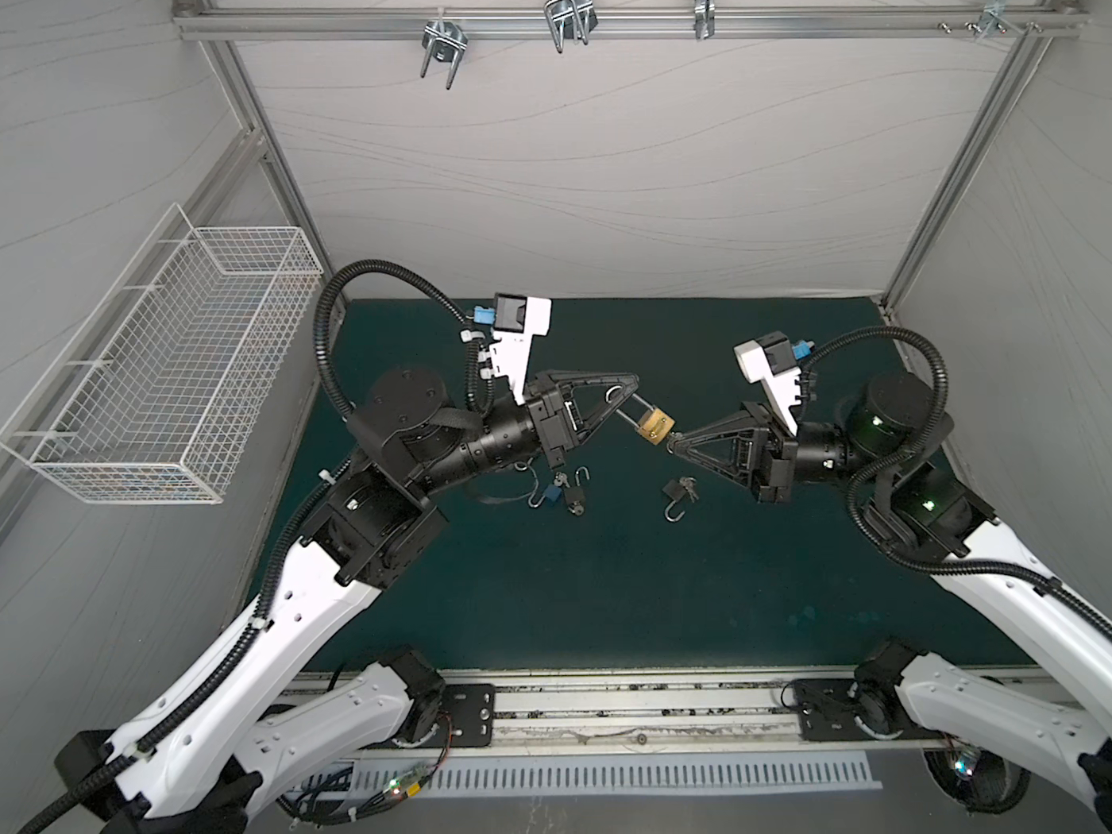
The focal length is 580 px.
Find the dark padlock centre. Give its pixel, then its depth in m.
(576, 504), 0.942 m
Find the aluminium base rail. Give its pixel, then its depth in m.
(690, 712), 0.770 m
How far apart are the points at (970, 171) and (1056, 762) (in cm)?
88.7
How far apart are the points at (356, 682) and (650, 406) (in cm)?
42.9
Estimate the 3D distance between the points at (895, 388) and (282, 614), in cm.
51.1
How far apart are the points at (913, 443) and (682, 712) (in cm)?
52.3
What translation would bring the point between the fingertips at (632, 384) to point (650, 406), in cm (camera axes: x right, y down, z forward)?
1.8, 2.1, 1.1
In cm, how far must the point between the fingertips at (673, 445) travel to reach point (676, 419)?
3.0
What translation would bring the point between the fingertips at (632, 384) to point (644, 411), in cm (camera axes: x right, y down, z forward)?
1.2, 2.6, 1.4
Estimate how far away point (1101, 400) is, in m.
0.769
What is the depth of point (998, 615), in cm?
47.6
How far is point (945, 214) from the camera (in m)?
1.088
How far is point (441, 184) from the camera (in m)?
1.067
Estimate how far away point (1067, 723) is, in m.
0.504
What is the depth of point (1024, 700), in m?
0.549
